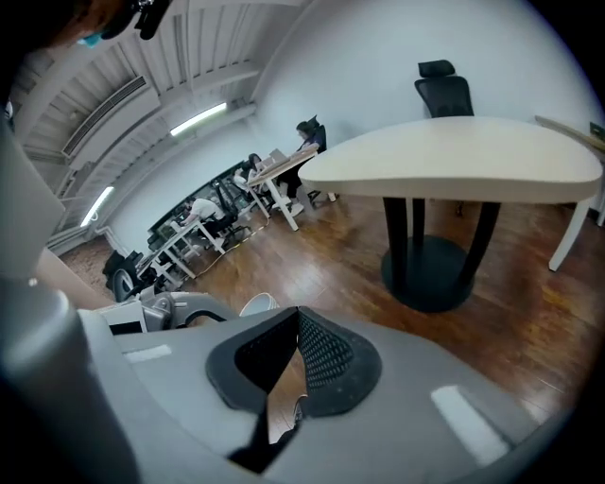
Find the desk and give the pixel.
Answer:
[454, 162]

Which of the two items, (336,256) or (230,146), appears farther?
(230,146)

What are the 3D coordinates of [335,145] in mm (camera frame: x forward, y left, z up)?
(1782, -493, 1326)

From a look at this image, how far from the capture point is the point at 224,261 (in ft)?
5.73

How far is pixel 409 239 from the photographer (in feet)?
2.62

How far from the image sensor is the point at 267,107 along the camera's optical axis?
208.1 cm

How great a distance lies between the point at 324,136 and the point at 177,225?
7.182 ft

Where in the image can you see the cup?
(257,305)

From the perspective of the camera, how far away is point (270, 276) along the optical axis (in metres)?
1.13

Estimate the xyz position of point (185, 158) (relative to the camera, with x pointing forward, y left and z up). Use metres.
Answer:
(2.341, 2.466, 1.731)

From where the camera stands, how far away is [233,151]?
9.242 feet

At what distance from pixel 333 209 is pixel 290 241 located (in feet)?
1.99

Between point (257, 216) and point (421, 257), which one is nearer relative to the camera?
point (421, 257)

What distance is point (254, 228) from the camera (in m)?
2.18

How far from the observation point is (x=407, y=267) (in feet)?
2.21

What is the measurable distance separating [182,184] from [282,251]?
9.847 feet

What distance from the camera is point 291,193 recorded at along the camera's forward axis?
1.70 meters

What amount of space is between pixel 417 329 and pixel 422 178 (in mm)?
685
